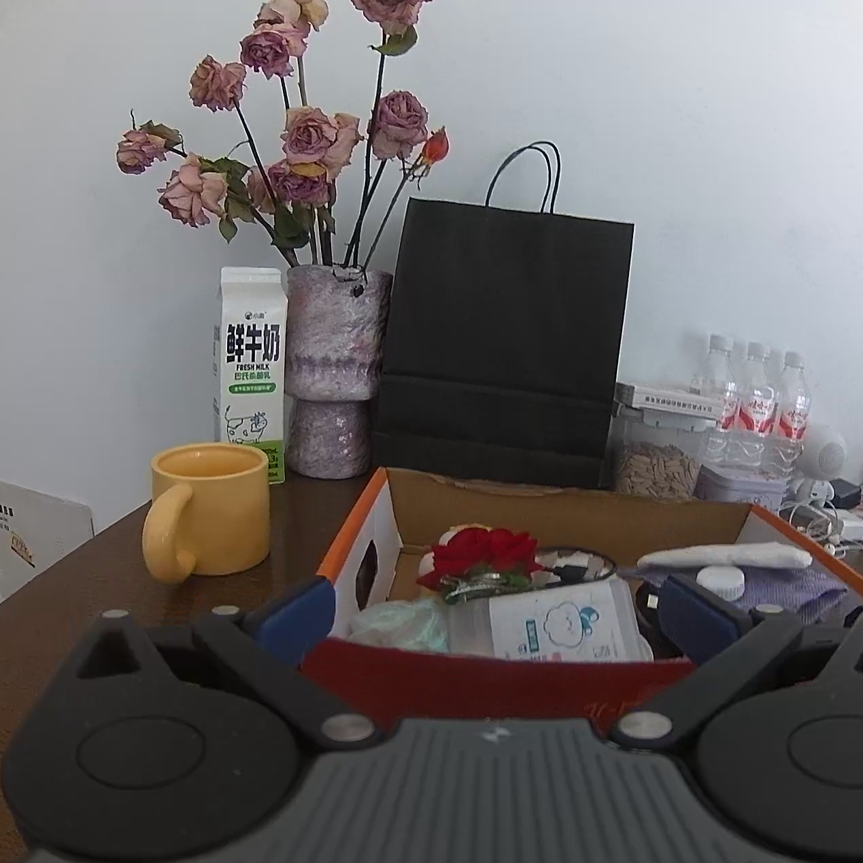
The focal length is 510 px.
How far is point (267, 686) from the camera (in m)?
0.066
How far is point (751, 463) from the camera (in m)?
0.631
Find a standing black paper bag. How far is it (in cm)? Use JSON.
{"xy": [507, 339], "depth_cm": 53.4}
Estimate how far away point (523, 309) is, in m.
0.527
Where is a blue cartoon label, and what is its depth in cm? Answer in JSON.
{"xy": [561, 623], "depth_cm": 21.2}
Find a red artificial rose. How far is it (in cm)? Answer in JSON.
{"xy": [487, 551], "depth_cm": 23.5}
